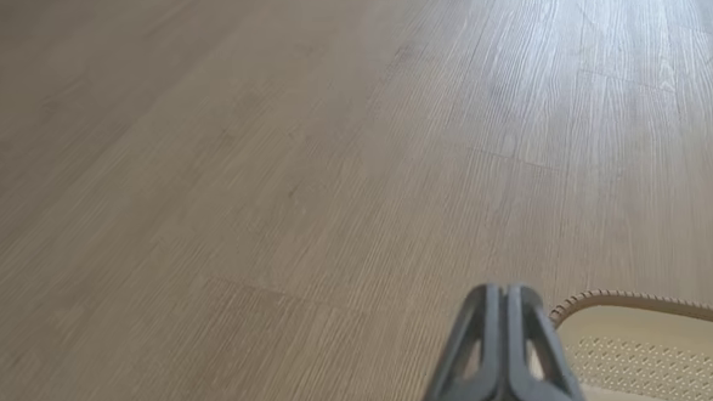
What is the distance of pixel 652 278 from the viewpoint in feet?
2.15

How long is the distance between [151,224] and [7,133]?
0.833ft

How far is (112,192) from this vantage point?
76.8 centimetres

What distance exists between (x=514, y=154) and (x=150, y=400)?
533 mm

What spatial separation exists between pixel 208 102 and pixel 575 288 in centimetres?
56.3

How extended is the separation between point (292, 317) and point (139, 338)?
0.14 meters

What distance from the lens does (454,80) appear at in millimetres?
972

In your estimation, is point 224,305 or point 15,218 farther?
point 15,218

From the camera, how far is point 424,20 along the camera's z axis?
1122 millimetres

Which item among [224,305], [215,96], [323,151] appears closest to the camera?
[224,305]

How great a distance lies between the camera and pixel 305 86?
942 millimetres

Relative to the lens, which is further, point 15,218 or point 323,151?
point 323,151

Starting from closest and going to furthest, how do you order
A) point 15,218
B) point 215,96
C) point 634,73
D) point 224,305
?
point 224,305 < point 15,218 < point 215,96 < point 634,73

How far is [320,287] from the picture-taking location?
65.7 centimetres

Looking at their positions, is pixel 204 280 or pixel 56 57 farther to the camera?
pixel 56 57

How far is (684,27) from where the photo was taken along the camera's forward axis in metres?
1.18

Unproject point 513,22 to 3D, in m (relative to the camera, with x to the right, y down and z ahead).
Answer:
(0.298, -0.349, 1.139)

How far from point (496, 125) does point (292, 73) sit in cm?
31.9

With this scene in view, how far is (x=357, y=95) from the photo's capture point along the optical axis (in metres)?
0.93

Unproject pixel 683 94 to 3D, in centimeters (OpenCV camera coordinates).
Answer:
(57.6, -19.7, 97.5)

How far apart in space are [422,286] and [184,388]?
24.5 centimetres

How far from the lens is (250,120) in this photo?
87.8cm

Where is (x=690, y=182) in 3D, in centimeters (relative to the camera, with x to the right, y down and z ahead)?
(48.3, -2.9, 79.2)
